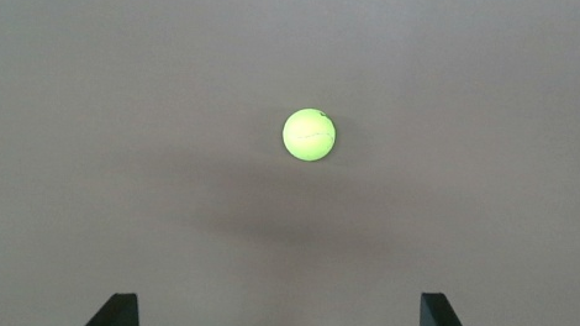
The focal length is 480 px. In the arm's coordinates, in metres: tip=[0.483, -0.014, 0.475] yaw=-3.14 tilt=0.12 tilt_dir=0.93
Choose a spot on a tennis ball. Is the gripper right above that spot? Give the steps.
Tennis ball: pixel (309, 132)
Spot straight below the gripper: (329, 100)
Error right in the image ≈ -0.024 m
Error up in the image ≈ -0.033 m
Image right, in the arm's axes = (cos(yaw), sin(yaw)) = (cos(-3.14), sin(-3.14)) = (-1.000, -0.002)
Image up, in the arm's axes = (-sin(yaw), cos(yaw)) = (0.002, -1.000)
Move = error right × image right + error up × image up = -0.024 × (-1.000, -0.002) + (-0.033) × (0.002, -1.000) = (0.024, 0.033) m
Goal = tip + move = (0.483, -0.014) + (0.024, 0.033) = (0.507, 0.019) m
Distance to move = √(0.024² + 0.033²) = 0.041 m
Lined up (within 0.02 m)? 0.041 ≥ 0.02, so no
